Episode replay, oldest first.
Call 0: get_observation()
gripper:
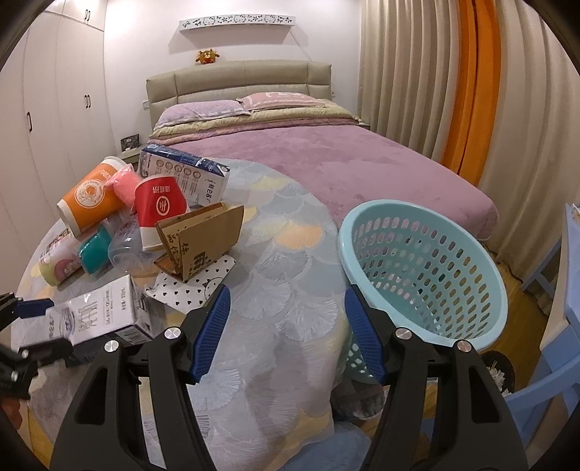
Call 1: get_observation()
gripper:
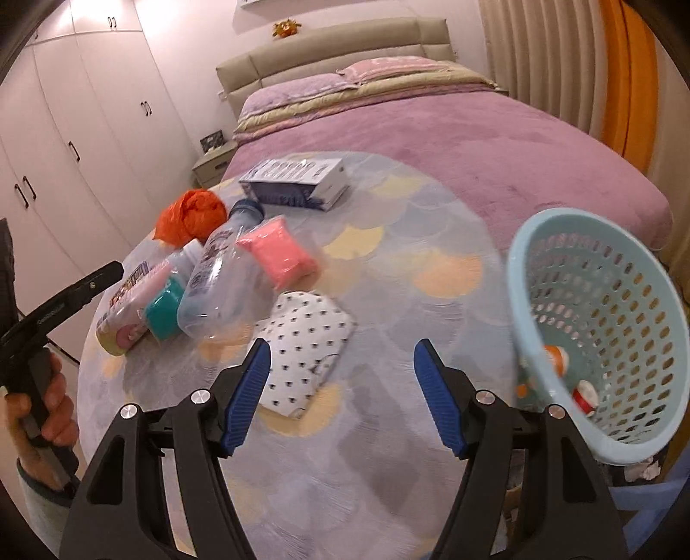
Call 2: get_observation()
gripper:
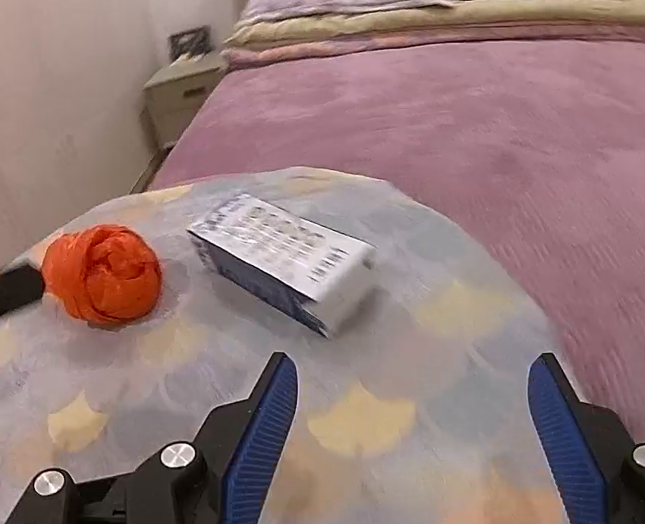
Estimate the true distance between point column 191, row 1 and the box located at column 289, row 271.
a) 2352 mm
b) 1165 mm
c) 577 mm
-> a) 2352 mm
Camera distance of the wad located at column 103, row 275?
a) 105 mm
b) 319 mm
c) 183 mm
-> b) 319 mm
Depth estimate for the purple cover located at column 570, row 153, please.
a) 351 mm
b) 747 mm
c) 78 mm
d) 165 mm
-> b) 747 mm
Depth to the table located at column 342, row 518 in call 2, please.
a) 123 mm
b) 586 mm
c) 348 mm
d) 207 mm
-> d) 207 mm
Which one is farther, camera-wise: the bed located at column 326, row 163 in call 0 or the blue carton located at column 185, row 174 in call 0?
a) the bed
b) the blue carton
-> a) the bed
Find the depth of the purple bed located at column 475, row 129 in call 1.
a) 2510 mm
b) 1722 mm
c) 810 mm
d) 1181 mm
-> c) 810 mm
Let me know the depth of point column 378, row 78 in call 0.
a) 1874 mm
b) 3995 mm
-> a) 1874 mm
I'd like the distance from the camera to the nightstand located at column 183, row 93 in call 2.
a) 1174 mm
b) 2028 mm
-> b) 2028 mm
